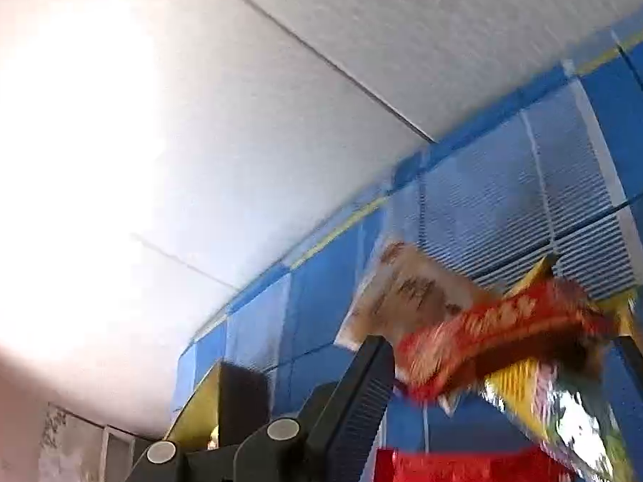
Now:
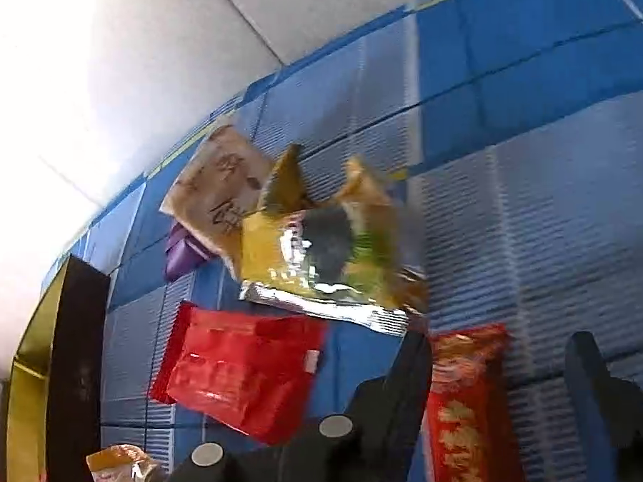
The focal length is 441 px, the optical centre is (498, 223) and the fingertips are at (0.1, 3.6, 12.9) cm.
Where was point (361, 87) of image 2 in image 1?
[545, 180]
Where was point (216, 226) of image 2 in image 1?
[417, 362]
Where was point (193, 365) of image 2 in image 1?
out of view
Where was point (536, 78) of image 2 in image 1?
out of view
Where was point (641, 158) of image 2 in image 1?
out of view
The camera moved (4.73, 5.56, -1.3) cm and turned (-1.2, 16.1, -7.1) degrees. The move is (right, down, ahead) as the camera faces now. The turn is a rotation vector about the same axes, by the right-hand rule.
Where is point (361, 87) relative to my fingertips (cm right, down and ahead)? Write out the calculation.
Same point in image 1: (545, 180)
Lens distortion: too large to triangulate
Estimated depth ≈ 26.4 cm
Right of the camera ≈ -8.7 cm
Down from the camera ≈ -8.7 cm
From the fingertips = (right, down, depth) − fingertips = (-8.7, -8.7, 26.4) − (0.1, 3.6, 12.9) = (-8.8, -12.3, 13.5) cm
Between the fingers? no
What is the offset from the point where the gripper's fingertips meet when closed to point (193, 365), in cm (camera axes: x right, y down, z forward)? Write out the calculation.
Same point in image 1: out of view, so can't triangulate
Estimated depth ≈ 17.7 cm
Right of the camera ≈ -15.6 cm
Down from the camera ≈ 7.3 cm
From the fingertips = (right, down, depth) − fingertips = (-15.6, 7.3, 17.7) − (0.1, 3.6, 12.9) = (-15.7, 3.7, 4.8) cm
Between the fingers? no
